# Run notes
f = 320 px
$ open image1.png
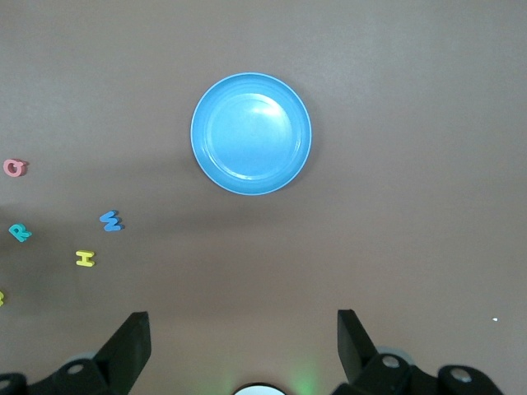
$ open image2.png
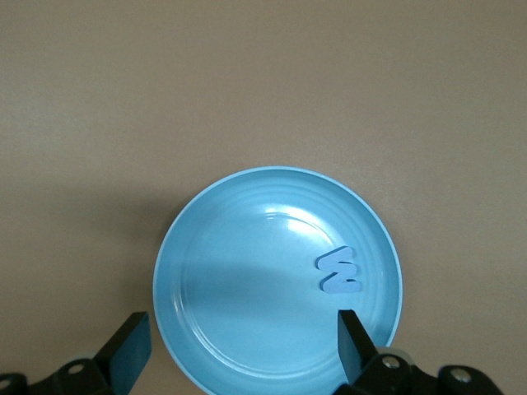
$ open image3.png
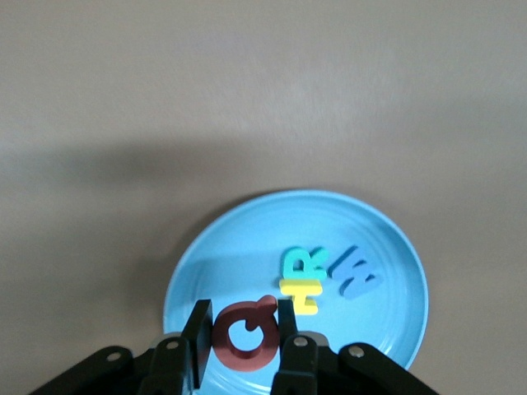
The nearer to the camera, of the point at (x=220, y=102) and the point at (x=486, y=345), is the point at (x=220, y=102).
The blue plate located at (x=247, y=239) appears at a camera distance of 9.2 inches.
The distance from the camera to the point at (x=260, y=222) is 9.1 inches.
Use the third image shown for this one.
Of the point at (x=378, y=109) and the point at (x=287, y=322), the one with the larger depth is the point at (x=378, y=109).
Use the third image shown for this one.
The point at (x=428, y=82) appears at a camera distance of 9.3 inches.
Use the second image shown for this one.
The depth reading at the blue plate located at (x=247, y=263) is 10.6 inches.
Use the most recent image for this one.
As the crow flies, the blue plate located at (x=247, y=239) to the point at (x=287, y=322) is 4.1 inches.
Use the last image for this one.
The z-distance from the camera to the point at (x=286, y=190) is 9.4 inches.
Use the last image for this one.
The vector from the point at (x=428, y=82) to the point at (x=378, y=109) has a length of 1.7 inches.
